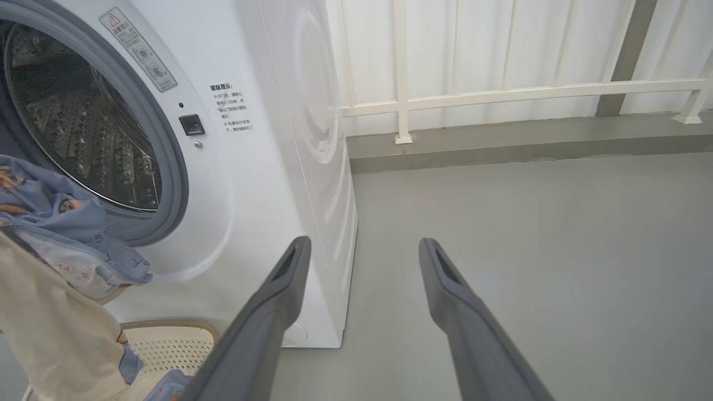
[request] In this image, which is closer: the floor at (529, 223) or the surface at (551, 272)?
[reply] the surface at (551, 272)
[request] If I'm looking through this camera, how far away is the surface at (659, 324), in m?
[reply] 0.461 m
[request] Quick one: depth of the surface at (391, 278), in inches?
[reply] 25.3 in
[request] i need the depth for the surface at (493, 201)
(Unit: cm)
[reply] 82.6 cm
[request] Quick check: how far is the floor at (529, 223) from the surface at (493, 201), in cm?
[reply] 12.2 cm
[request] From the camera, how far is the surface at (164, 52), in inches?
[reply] 9.9 in
